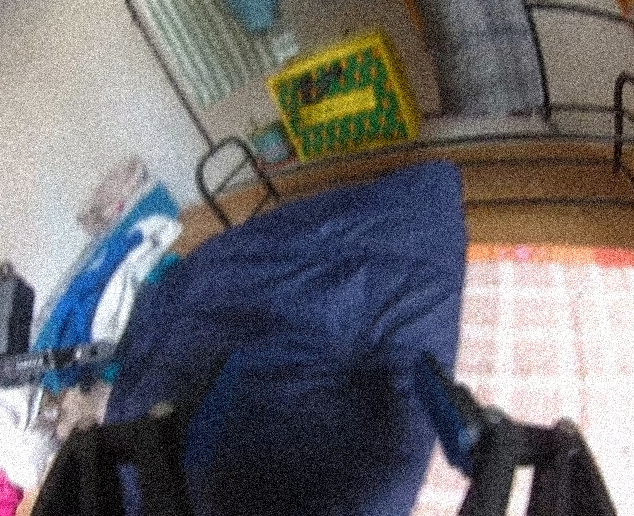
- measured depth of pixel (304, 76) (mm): 616
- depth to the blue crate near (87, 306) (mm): 293
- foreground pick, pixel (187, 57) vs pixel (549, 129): pixel (549, 129)
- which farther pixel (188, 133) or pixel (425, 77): pixel (188, 133)
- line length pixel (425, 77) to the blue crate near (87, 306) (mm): 989
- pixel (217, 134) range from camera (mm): 1286
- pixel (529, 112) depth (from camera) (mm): 434
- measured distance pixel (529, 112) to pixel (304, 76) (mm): 530
